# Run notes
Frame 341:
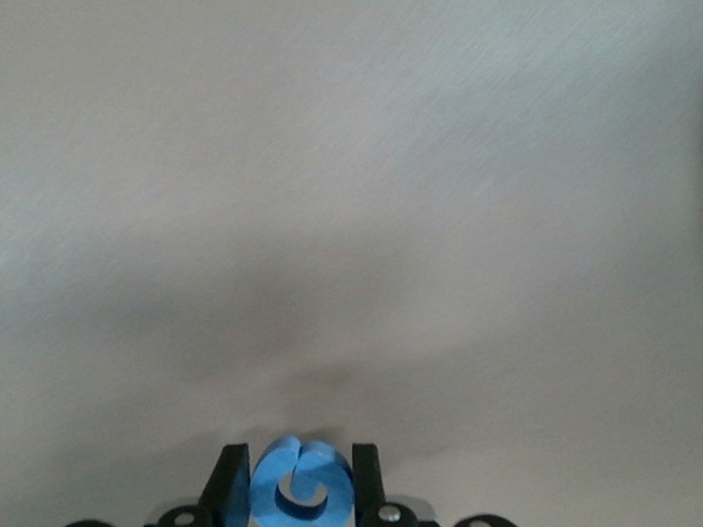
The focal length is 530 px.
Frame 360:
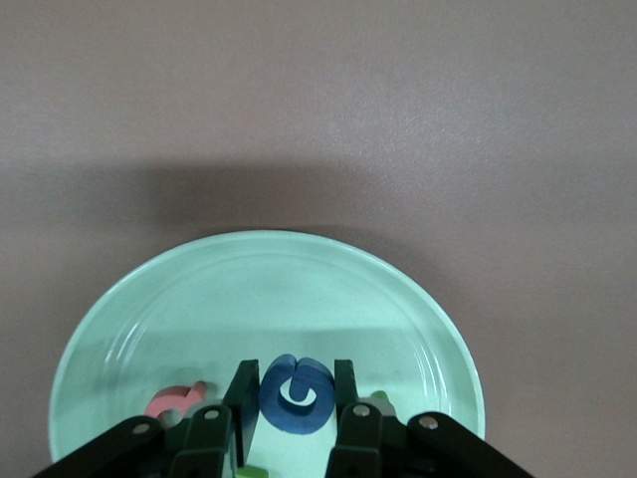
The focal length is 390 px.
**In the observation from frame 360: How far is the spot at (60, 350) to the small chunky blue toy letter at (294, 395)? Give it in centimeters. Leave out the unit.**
13.2

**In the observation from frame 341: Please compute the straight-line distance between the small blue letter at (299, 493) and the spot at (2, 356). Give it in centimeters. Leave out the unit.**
11.3

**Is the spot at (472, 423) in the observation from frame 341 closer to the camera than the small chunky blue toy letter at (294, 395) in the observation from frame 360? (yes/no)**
No.

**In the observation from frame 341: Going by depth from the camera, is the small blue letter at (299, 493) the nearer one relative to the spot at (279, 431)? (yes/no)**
Yes.

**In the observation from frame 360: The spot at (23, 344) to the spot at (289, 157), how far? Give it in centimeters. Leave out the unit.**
16.4

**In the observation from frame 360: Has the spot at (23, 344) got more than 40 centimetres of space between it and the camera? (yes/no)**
No.

